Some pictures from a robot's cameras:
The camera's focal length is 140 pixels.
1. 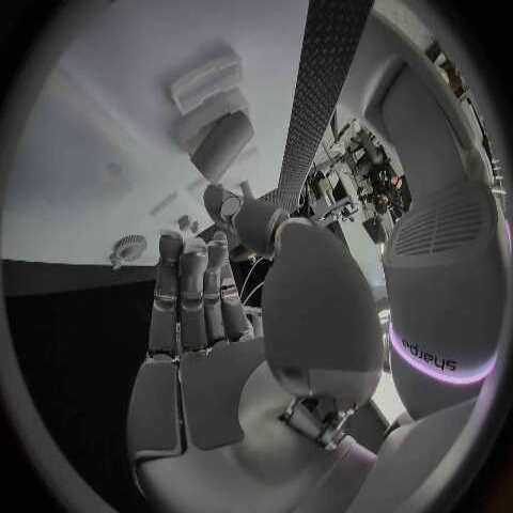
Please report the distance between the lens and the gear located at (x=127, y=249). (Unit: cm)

Approx. 20 cm.

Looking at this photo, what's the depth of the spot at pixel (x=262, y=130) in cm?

Approx. 16 cm.

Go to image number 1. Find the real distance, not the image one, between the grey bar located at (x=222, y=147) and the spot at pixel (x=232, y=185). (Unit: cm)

Approx. 13 cm.

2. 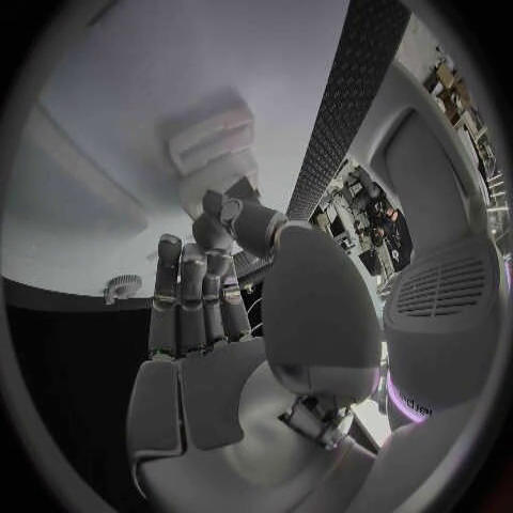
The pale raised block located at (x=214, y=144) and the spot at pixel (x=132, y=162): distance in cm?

Approx. 6 cm.

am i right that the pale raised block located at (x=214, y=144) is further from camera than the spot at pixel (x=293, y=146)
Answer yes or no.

No.

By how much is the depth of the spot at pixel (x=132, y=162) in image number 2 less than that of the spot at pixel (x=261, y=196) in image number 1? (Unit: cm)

28 cm.

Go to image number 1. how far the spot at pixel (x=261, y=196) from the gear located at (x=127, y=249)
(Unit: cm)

Approx. 30 cm.

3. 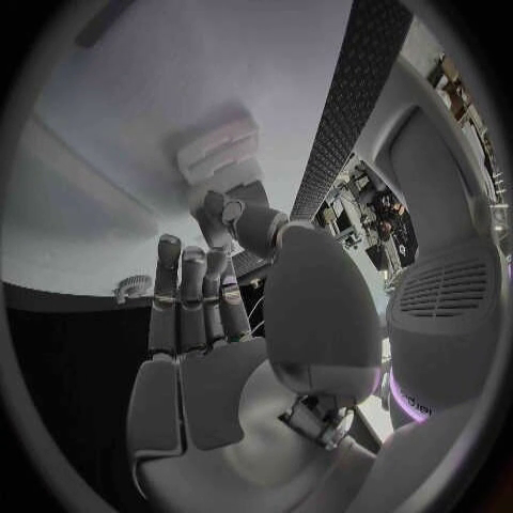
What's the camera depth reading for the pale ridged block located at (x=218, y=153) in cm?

Approx. 9 cm.

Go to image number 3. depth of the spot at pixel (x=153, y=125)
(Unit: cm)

Approx. 6 cm.

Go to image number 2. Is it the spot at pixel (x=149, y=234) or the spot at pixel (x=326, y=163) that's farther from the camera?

The spot at pixel (x=326, y=163).

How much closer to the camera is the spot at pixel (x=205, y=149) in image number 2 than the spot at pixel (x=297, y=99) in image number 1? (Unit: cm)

5 cm.

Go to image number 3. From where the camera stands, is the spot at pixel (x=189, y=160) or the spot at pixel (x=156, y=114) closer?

The spot at pixel (x=156, y=114).

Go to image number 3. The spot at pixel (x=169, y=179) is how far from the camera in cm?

Approx. 9 cm.

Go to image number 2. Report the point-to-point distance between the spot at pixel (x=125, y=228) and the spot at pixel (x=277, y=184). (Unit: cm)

Approx. 18 cm.

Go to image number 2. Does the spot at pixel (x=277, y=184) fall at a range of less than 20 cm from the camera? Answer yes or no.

Yes.

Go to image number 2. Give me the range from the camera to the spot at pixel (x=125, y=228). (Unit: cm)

Approx. 11 cm.

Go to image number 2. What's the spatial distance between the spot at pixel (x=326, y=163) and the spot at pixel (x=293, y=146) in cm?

Approx. 9 cm.

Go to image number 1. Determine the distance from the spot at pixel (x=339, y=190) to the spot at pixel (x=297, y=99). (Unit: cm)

Approx. 150 cm.

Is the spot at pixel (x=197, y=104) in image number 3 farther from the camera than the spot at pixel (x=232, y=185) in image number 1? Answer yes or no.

No.

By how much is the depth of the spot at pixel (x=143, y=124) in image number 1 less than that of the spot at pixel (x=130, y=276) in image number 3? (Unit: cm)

11 cm.

